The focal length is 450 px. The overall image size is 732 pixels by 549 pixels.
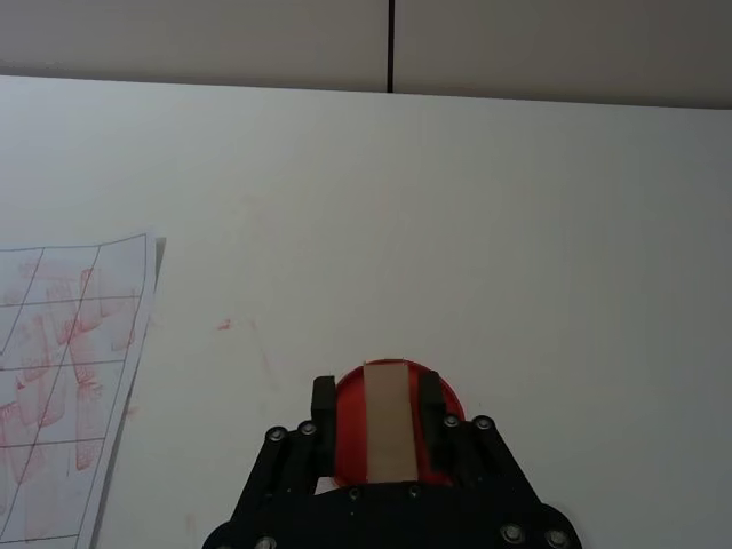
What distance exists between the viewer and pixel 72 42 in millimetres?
355

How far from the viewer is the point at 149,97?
337 mm

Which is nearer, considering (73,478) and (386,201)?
(73,478)

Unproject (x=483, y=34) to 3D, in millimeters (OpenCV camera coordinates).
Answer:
(85, -178, 331)

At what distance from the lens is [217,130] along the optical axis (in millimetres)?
319

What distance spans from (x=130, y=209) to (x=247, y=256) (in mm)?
86

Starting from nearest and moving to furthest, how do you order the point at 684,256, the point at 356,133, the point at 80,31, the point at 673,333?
the point at 673,333
the point at 684,256
the point at 356,133
the point at 80,31

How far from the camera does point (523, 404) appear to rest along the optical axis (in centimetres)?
21.7

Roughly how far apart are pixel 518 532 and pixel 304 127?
0.286 metres

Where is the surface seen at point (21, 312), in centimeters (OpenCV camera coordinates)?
(-18.9, 2.1, 24.2)

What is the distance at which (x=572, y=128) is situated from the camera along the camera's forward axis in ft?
1.059

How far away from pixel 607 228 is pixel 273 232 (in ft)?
0.674

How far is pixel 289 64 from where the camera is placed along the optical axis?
35.8cm

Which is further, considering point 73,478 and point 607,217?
point 607,217

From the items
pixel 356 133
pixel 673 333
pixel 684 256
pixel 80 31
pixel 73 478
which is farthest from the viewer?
pixel 80 31

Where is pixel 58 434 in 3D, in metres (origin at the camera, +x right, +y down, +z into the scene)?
(-0.144, 0.074, 0.207)

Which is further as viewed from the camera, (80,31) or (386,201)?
(80,31)

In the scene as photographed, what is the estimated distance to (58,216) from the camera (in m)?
0.276

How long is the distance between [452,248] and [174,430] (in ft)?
0.577

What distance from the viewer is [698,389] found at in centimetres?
22.3

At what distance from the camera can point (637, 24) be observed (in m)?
0.315

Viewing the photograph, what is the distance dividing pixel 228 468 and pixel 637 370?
206 mm

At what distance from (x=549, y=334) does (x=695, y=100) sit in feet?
0.847
